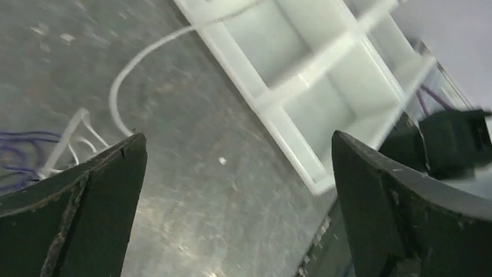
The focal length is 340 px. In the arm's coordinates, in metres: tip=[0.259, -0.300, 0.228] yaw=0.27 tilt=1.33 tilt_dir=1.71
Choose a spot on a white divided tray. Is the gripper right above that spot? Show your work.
White divided tray: at (319, 59)
Spot straight below the gripper: (130, 202)
Gap right in the image ≈ 0.180 m
Gap up in the image ≈ 0.163 m
Image right, in the arm's axes = (cos(yaw), sin(yaw)) = (cos(0.27), sin(0.27)) = (0.964, 0.267)
Image up, in the arm's axes = (-sin(yaw), cos(yaw)) = (-0.267, 0.964)
Move = gap right · image right + gap up · image up = 0.180 · (0.964, 0.267) + 0.163 · (-0.267, 0.964) = (0.130, 0.205) m
Target = tip + move = (0.259, -0.300) + (0.130, 0.205) = (0.389, -0.095) m
Length of the move = √(0.130² + 0.205²) = 0.243 m
Lined up (within 0.02 m)? 0.243 ≥ 0.02, so no
